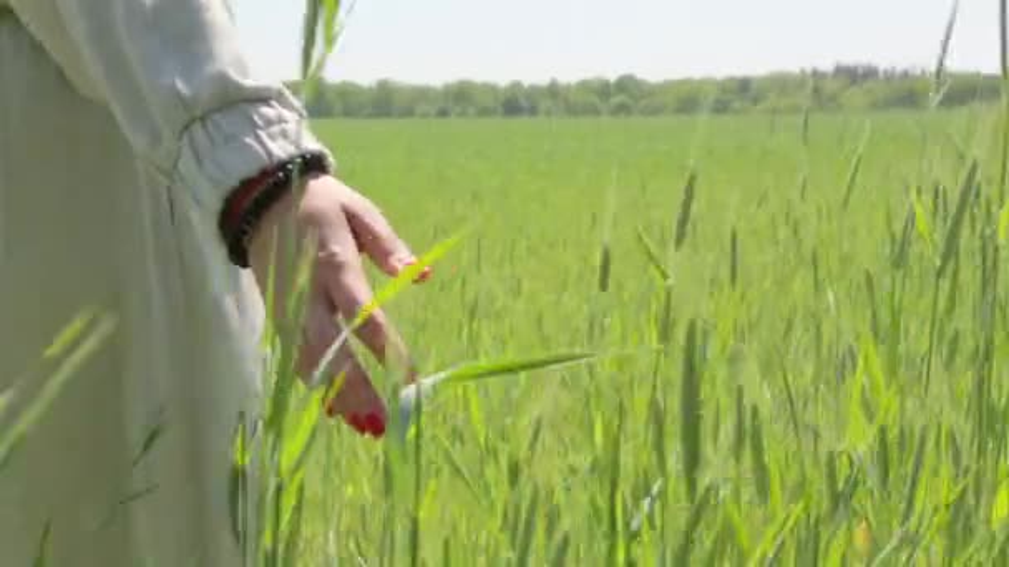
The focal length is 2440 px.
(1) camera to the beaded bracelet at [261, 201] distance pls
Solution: Roughly 1.24 m.
